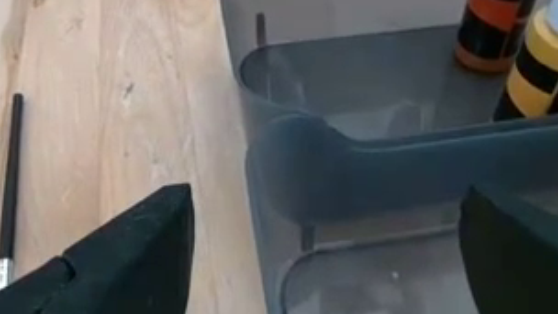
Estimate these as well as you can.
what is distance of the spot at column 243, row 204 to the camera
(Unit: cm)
28.0
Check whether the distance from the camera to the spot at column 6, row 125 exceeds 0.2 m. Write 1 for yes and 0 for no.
1
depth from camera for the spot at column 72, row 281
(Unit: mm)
68
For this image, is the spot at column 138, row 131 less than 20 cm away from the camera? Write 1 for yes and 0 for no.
0
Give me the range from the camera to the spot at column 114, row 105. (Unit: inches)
12.5
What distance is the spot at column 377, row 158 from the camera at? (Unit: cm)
22.9
